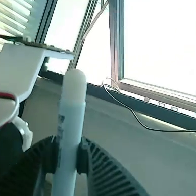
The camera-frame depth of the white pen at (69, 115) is 4.3 inches.
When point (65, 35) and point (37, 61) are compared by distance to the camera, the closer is point (37, 61).
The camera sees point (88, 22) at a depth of 30.5 inches.
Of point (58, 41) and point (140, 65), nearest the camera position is point (58, 41).
